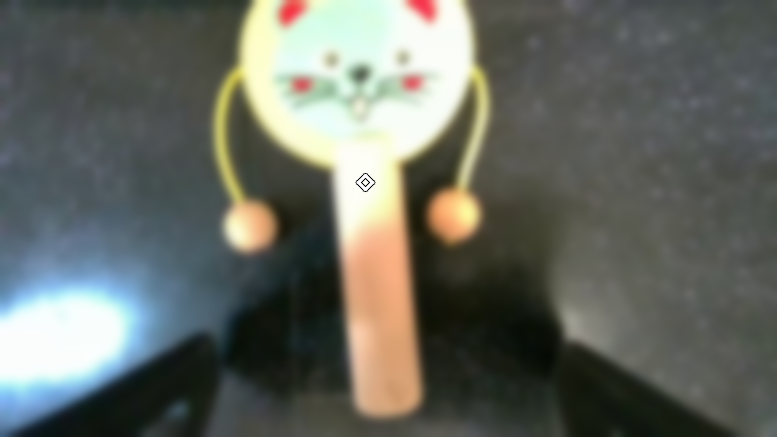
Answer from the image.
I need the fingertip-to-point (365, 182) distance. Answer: It's 0.043 m.
